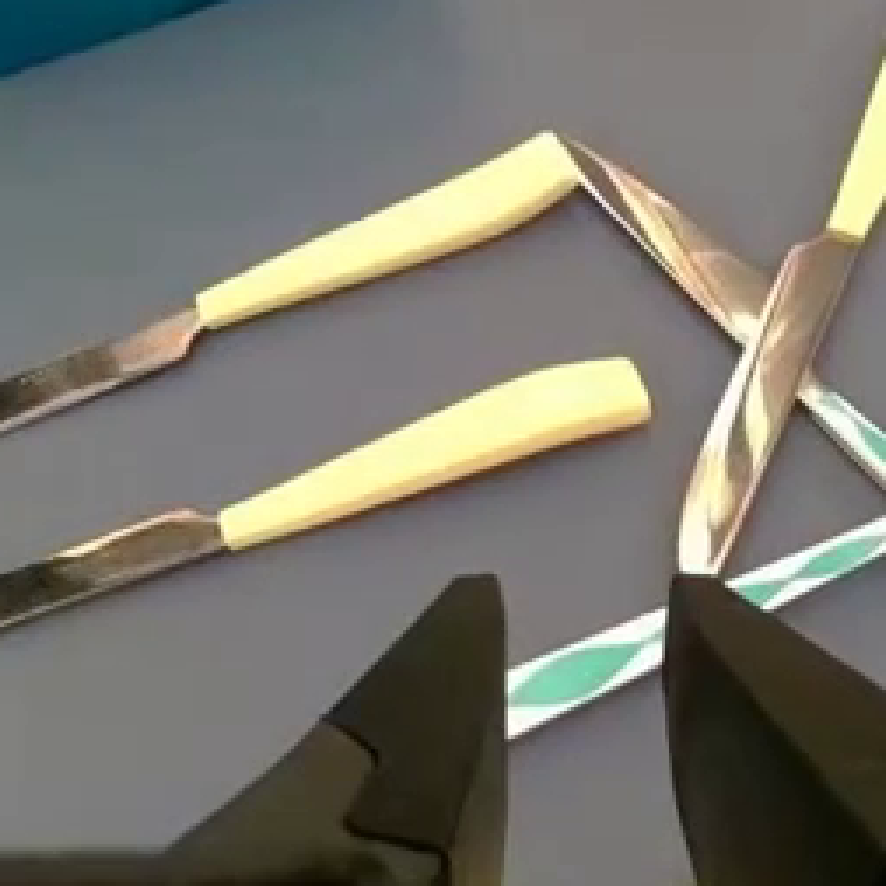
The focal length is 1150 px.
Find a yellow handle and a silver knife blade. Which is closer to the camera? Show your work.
Yellow handle: pixel (569, 404), depth ≈ 27.9 cm
Silver knife blade: pixel (89, 372), depth ≈ 31.2 cm
Comparison: 27.9 < 31.2
Answer: yellow handle
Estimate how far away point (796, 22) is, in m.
0.345
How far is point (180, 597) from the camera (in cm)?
27.9
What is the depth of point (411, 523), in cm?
28.0
